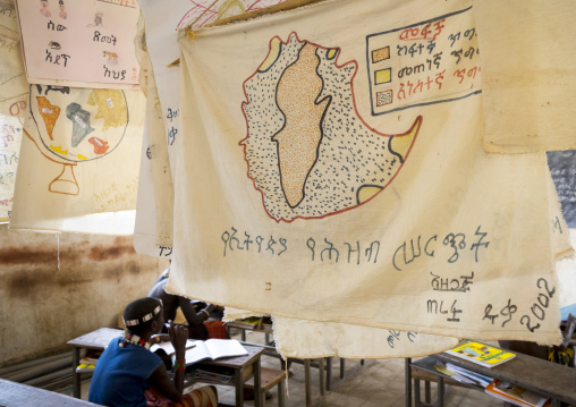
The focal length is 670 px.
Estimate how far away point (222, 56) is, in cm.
182.3
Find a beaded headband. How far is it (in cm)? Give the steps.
Pixel: (145, 316)
Endpoints: (126, 325), (161, 307)
Size in the image = √((161 - 126)² + (325 - 307)²) = 39 px
Real size ≈ 14.4 cm
Distance from the camera = focal length · real size / size in the image = 670 · 14.4 / 39 = 247.4 cm
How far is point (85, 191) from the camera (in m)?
2.44
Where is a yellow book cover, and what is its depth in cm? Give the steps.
Pixel: (481, 354)
Endpoints: (447, 350), (513, 357)
Size in the image = √((513 - 447)² + (357 - 350)²) = 66 px
Real size ≈ 25.5 cm
Distance from the camera = focal length · real size / size in the image = 670 · 25.5 / 66 = 258.9 cm
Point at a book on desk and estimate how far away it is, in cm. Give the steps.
Pixel: (203, 349)
Endpoints: (150, 349), (245, 349)
Size in the image = 245 - 150 = 95 px
Real size ≈ 41.1 cm
Distance from the camera = focal length · real size / size in the image = 670 · 41.1 / 95 = 289.9 cm
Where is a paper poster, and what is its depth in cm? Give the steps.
Pixel: (77, 155)
Endpoints: (36, 229), (115, 90)
Size in the image = √((115 - 36)² + (229 - 90)²) = 160 px
Real size ≈ 57.7 cm
Distance from the camera = focal length · real size / size in the image = 670 · 57.7 / 160 = 241.6 cm
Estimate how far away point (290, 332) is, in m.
1.74
